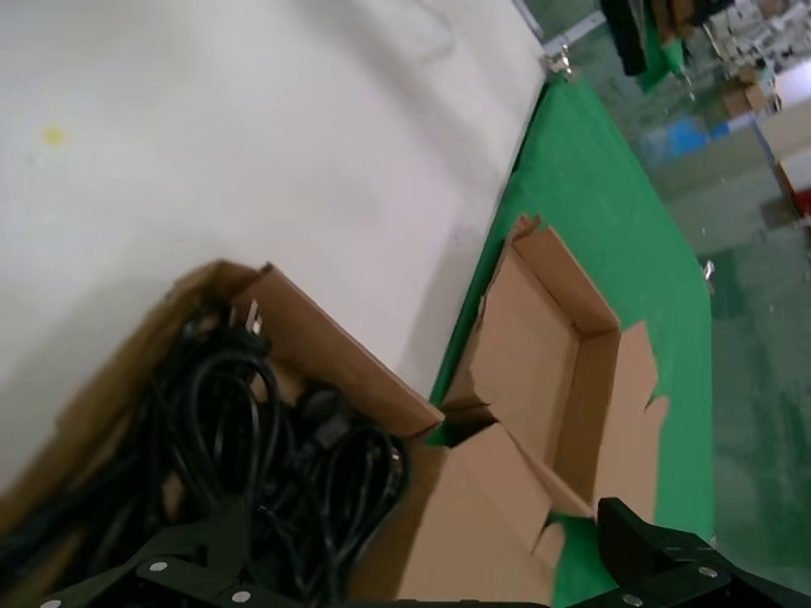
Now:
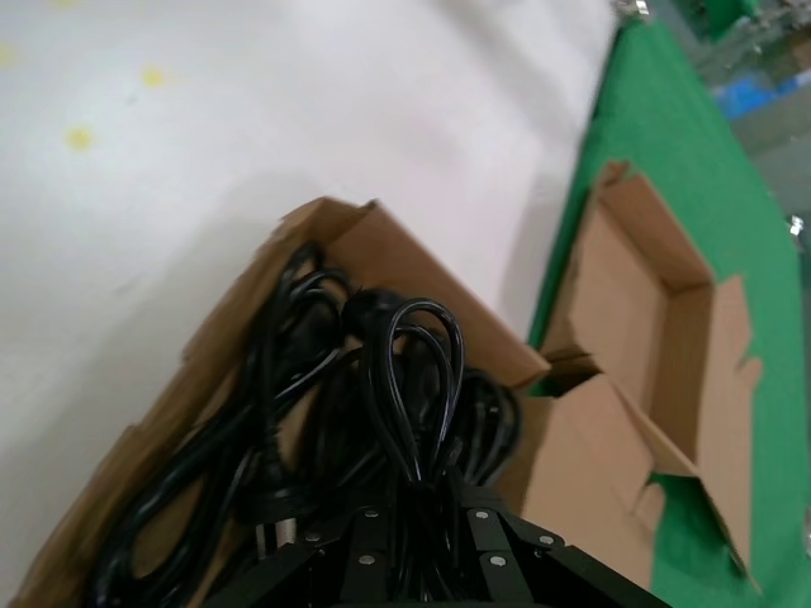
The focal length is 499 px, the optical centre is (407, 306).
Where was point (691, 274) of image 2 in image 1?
[598, 320]
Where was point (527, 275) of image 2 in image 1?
[438, 323]
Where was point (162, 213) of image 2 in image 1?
[55, 273]
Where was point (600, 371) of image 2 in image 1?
[496, 421]
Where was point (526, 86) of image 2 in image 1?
[448, 140]
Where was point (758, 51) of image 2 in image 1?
[692, 98]
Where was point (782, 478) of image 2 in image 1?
[686, 510]
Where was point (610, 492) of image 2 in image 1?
[507, 534]
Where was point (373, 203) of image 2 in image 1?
[269, 266]
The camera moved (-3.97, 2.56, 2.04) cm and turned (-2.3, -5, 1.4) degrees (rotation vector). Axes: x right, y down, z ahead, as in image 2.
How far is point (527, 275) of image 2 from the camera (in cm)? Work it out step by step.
Same point in image 1: (438, 323)
Lens distortion: small
Corrected for the turn = (438, 323) rotated by (2.3, 5, -1.4) degrees = (482, 302)
Shift in x = 482 - 527 = -45 px
Pixels from centre = 482 - 407 = 75 px
Depth = (focal length * move right - pixels from centre * move ahead) / shift = (499 * (-3.97) - 75 * 2.04) / (-45) = (-1981.03 - 153) / (-45) = -2134.03 / (-45) = 47.4 cm
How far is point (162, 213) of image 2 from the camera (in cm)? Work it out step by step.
Same point in image 1: (55, 273)
Lens distortion: small
Corrected for the turn = (55, 273) rotated by (2.3, 5, -1.4) degrees = (115, 263)
Shift in y = 263 - 213 = 50 px
Pixels from centre = 263 - 306 = -43 px
Depth = (focal length * move down - pixels from centre * move ahead) / shift = (499 * 2.56 - (-43) * 2.04) / 50 = (1277.44 - (-87.72)) / 50 = 1365.16 / 50 = 27.3 cm
